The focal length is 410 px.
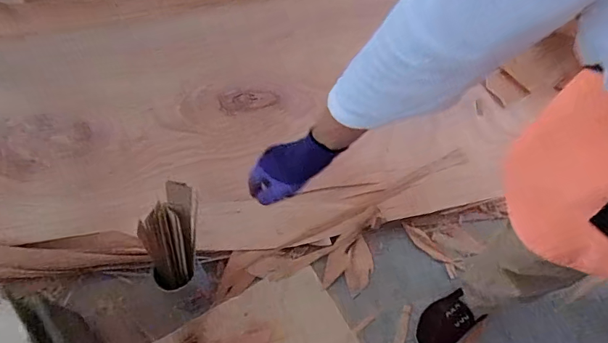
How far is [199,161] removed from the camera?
3.530 feet

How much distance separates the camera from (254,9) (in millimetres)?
1307

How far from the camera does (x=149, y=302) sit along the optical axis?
1032 millimetres

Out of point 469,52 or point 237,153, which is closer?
point 469,52

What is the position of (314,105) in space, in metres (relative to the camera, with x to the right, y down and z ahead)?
(0.030, -0.189, 1.171)

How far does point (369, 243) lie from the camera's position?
3.483 feet

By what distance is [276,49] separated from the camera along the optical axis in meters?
1.303

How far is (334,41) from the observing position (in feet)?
4.288

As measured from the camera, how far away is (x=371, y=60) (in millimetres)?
369

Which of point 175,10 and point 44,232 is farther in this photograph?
point 175,10

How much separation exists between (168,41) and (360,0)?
62.7cm

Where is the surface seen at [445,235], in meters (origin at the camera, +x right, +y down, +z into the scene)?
(0.371, 0.168, 1.076)

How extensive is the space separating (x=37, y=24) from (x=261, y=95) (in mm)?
896

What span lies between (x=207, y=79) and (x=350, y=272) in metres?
0.686

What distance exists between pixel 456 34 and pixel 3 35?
163.7 cm

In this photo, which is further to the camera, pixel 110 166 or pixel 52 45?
pixel 52 45

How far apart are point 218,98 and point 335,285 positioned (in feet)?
1.914

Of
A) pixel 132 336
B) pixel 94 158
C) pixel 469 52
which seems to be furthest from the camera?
pixel 94 158

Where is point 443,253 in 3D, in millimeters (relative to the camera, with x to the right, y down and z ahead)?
(358, 211, 1054)

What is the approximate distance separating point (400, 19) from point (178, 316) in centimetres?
86.7

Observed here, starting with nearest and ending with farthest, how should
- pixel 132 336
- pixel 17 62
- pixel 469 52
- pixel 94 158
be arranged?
pixel 469 52 < pixel 132 336 < pixel 94 158 < pixel 17 62

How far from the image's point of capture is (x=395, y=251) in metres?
1.059

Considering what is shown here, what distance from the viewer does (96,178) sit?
42.64 inches
